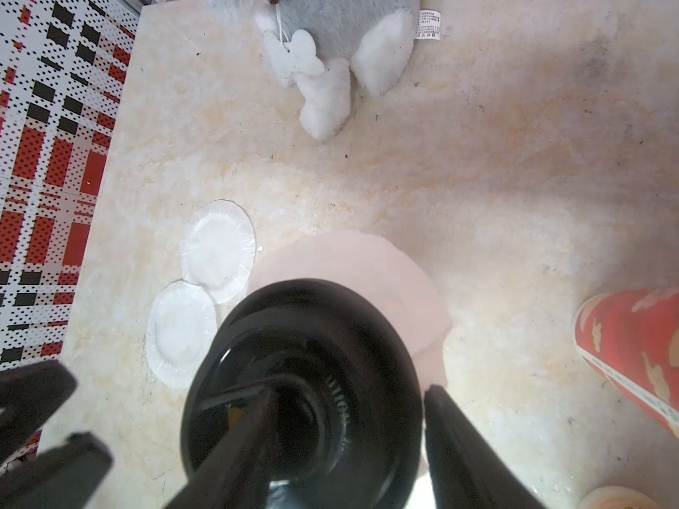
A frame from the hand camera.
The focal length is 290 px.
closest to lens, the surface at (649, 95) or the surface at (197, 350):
The surface at (649, 95)
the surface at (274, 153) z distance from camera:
34 centimeters
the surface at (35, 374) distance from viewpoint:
10 centimeters
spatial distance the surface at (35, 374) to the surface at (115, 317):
38 centimeters
